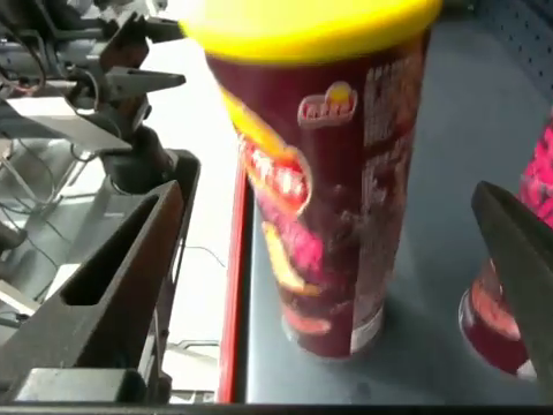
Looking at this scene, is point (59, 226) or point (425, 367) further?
point (59, 226)

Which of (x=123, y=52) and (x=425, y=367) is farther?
(x=123, y=52)

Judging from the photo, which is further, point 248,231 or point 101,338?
point 248,231

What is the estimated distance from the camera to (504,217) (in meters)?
0.10

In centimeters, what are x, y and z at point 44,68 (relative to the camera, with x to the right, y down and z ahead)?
(-24.6, -14.8, 41.3)

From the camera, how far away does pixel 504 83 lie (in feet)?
1.21

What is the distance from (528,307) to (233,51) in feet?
0.31

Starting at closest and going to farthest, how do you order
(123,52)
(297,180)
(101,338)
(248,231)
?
(101,338) < (297,180) < (248,231) < (123,52)

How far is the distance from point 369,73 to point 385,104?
0.01 meters

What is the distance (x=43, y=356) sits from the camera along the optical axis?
0.226 ft

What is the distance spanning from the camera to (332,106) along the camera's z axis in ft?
0.30

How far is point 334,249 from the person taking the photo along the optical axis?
0.14 m

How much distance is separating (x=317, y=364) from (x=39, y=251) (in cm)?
182.5

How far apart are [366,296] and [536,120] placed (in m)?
0.28

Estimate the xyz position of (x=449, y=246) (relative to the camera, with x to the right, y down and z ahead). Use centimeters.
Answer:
(12.4, 2.8, 26.3)

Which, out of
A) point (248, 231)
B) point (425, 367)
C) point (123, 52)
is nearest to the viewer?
point (425, 367)

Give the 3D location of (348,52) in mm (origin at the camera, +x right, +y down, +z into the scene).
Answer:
(16, -34, 81)

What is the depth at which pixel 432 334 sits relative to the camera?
0.23 metres

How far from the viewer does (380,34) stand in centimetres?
8.0

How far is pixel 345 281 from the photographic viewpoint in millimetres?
154

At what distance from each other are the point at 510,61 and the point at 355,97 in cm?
40.1

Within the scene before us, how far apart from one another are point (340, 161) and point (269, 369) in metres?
0.17

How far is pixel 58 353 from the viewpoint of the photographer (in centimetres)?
6.9
